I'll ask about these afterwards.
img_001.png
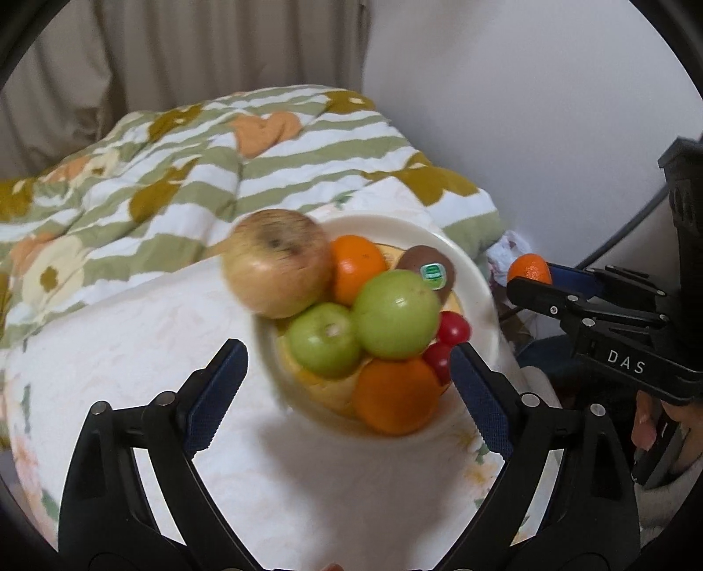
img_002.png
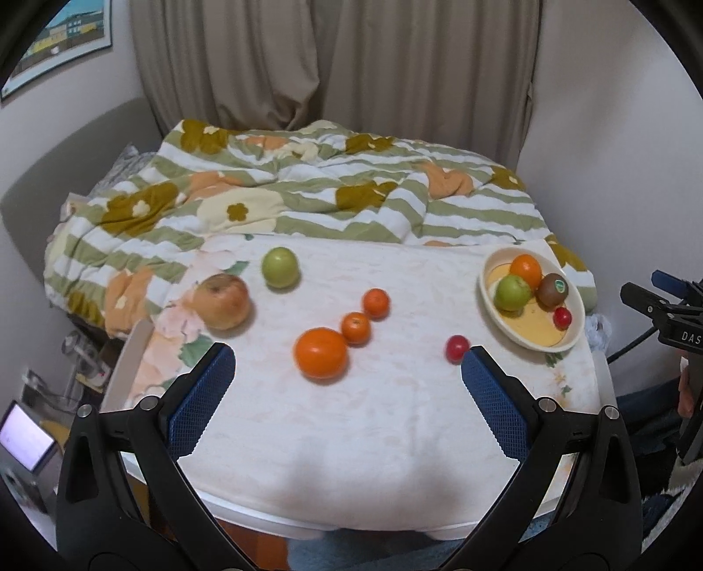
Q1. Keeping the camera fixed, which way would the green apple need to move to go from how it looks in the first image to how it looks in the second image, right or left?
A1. Left.

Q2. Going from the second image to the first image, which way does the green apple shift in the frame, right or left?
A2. Right.

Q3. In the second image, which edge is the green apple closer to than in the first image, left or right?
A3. Left.

